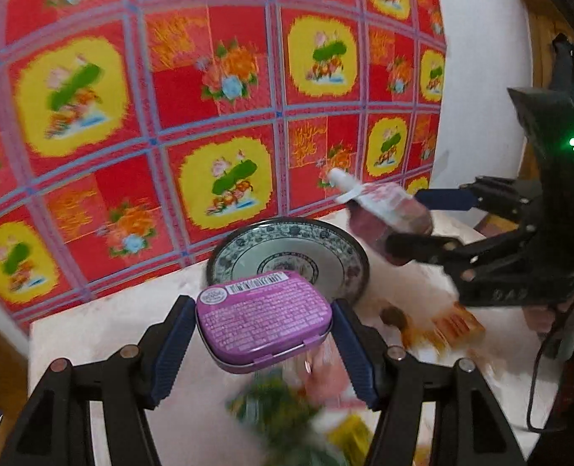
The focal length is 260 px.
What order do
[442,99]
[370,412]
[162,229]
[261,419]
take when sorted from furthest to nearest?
1. [442,99]
2. [162,229]
3. [370,412]
4. [261,419]

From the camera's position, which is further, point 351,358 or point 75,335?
point 75,335

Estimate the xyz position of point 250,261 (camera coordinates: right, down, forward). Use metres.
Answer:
(-0.043, 0.034, 0.296)

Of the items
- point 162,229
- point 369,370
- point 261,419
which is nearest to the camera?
point 369,370

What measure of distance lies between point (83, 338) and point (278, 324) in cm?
24.2

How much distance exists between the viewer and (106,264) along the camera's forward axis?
9.75 inches

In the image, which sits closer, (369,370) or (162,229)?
(369,370)

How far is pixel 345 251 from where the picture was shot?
0.296 metres

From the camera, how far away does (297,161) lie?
0.330m

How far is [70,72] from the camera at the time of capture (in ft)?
0.436

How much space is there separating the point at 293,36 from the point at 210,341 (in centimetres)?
30.8

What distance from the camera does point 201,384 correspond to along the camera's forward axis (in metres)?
0.174

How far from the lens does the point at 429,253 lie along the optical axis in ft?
0.450

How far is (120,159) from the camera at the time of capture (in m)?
0.208

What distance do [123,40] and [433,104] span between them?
54.7 cm

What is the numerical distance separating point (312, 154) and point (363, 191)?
0.168 meters

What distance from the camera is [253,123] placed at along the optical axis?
0.270 meters

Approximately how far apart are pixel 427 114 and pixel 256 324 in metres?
0.534

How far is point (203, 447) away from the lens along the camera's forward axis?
12.9cm

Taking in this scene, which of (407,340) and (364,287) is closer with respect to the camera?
(407,340)

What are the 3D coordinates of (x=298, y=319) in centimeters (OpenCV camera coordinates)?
(0.5, 3.6, 10.4)

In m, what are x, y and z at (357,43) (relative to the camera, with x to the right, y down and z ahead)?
(0.106, -0.263, 0.278)

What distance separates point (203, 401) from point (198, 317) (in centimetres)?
11.5
